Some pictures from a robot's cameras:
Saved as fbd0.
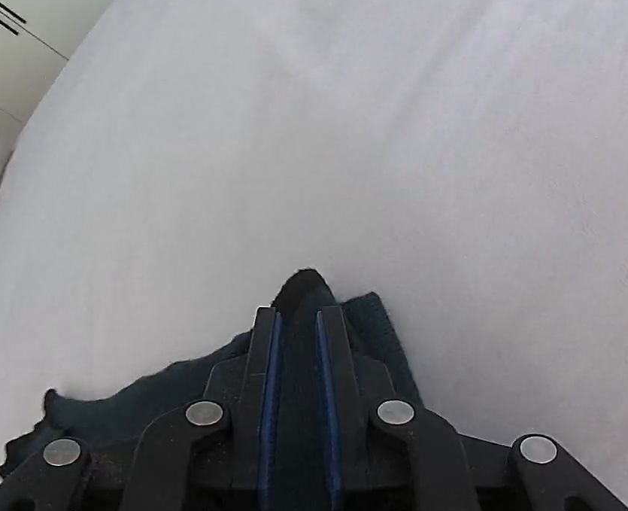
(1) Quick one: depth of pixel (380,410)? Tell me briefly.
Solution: I'd estimate 8.2 centimeters.
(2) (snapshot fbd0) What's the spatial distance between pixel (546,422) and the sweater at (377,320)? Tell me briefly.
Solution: Best guess: 5.7 centimeters.
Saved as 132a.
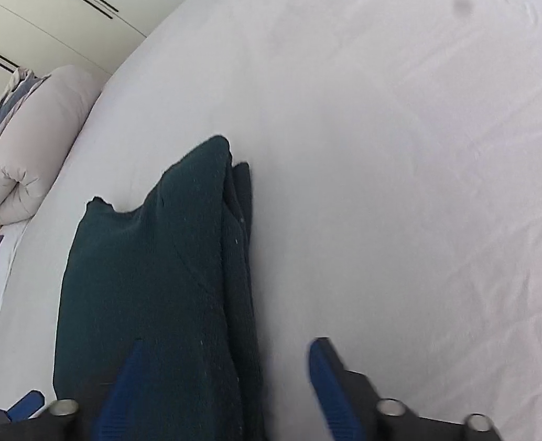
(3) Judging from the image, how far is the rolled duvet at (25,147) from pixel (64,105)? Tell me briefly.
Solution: approx 26.5 centimeters
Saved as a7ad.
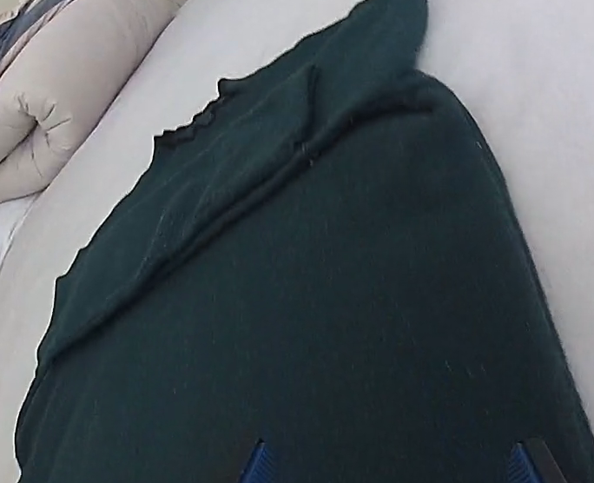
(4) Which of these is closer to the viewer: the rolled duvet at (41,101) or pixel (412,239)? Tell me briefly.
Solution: That's pixel (412,239).
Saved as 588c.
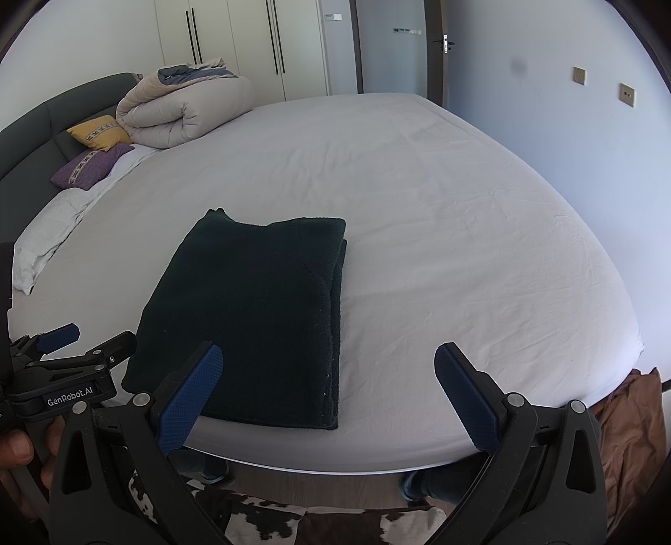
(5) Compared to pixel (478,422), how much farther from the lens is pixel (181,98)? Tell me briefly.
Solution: Depth difference is 79.6 centimeters.
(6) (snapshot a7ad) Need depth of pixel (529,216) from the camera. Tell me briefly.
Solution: The camera is 20.2 centimeters from pixel (529,216).
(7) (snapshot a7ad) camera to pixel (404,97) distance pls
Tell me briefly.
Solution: Around 30.0 centimeters.
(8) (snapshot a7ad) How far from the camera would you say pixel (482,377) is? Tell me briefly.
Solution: Around 17.5 centimeters.
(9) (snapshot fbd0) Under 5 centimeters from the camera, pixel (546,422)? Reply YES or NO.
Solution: NO.
